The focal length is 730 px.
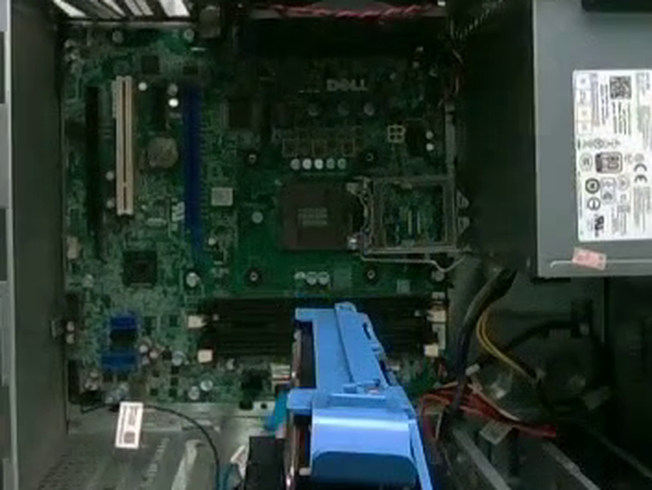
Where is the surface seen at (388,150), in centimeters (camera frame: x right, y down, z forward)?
(4.0, -6.1, 46.6)

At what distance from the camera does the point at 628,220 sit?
0.335m

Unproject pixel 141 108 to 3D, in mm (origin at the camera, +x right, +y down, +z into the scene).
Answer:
(-116, -86, 452)

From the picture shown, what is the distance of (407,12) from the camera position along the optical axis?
318mm

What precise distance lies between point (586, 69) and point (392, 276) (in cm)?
19.0

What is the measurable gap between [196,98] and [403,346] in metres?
0.204

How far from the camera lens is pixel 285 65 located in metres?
0.459

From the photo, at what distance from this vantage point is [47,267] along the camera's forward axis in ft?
1.433

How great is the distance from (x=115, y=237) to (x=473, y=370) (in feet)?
0.799

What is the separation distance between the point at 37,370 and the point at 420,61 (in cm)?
29.9

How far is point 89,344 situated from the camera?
462 mm

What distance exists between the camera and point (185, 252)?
46.3 centimetres

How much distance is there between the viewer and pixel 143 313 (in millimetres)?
463

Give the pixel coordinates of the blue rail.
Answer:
[351,383]

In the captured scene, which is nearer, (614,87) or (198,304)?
(614,87)

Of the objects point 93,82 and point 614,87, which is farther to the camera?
point 93,82

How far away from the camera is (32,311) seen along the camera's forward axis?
1.376ft

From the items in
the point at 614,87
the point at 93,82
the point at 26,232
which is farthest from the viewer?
the point at 93,82
